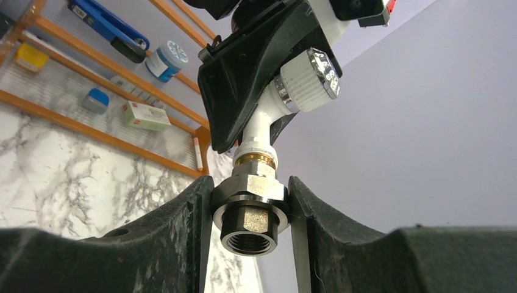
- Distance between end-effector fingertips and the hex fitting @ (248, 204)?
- 2.9 cm.
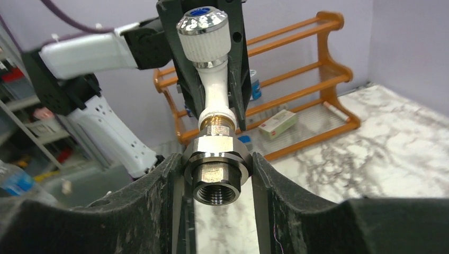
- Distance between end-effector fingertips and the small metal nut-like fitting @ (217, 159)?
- 2.9 cm.
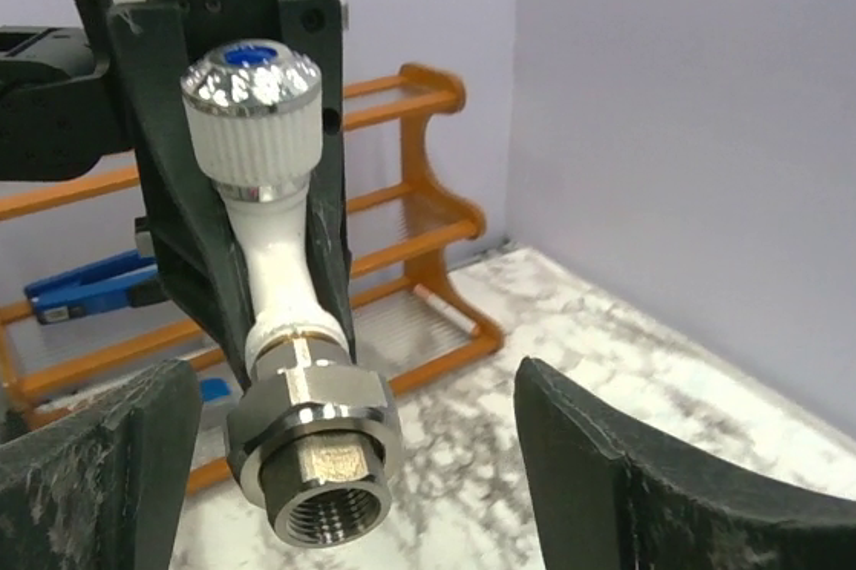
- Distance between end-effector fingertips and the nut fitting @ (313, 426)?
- 1.6 cm.
